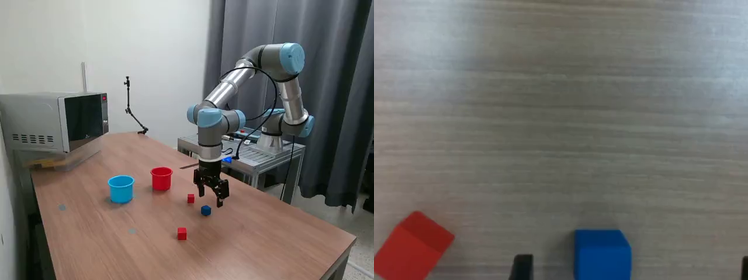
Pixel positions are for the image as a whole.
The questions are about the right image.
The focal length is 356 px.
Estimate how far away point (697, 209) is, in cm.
20.1
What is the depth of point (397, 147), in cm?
19.1
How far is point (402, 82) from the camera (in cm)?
18.8
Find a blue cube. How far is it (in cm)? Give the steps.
Pixel: (602, 255)
Endpoints: (574, 254), (632, 254)
Size in the image = 632 − 574 = 58 px
Real size ≈ 2.8 cm
Distance = focal length × real size / size in the image = 356 × 2.8 / 58 = 17.2 cm
